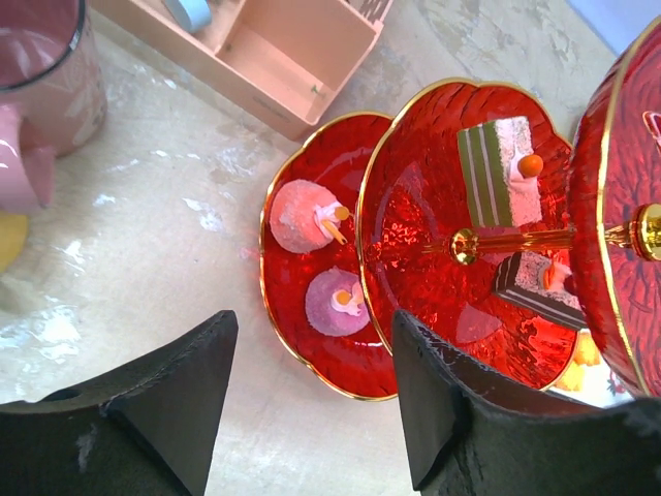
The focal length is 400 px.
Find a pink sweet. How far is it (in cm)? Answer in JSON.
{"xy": [332, 322], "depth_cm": 31.3}
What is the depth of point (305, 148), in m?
0.30
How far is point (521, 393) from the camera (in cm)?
7.4
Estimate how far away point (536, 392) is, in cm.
7.6
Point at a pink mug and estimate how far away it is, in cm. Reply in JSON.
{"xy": [54, 105], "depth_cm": 18.8}
